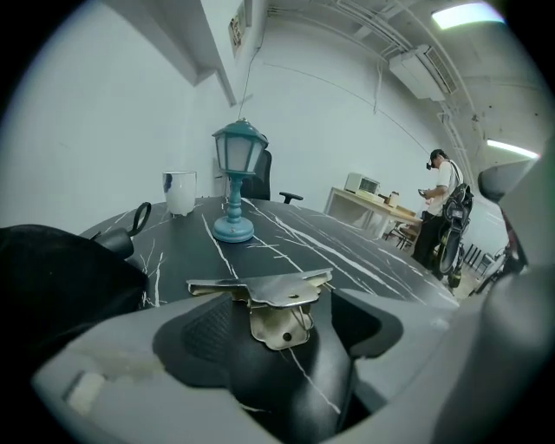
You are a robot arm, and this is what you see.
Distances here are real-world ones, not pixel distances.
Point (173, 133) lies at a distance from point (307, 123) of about 1.380 meters.
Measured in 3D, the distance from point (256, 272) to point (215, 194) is 1.194 meters.
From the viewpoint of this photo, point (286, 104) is 1.159 meters away.
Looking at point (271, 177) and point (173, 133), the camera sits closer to point (173, 133).
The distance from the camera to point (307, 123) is 1.286 meters.
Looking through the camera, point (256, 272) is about 0.151 meters away.
